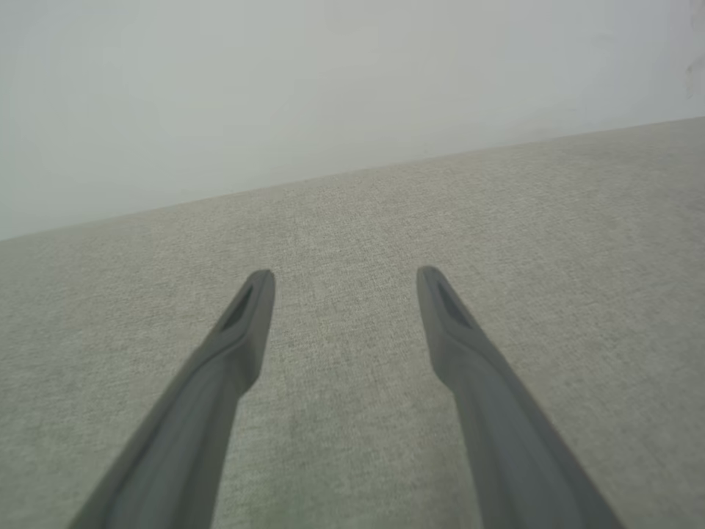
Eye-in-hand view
- Work out which of the point at (591, 317) and the point at (198, 308) is closer to the camera. Format: JSON
- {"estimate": "point at (591, 317)"}
- Work out which of the point at (114, 330) and the point at (369, 67) is closer to the camera. Format: JSON
- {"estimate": "point at (114, 330)"}
- Work out which of the point at (103, 245) and the point at (530, 93) is closer to the camera. Format: JSON
- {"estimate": "point at (103, 245)"}
- I'm checking: the point at (169, 402) further than 160 millimeters from the camera? Format: JSON
- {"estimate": false}
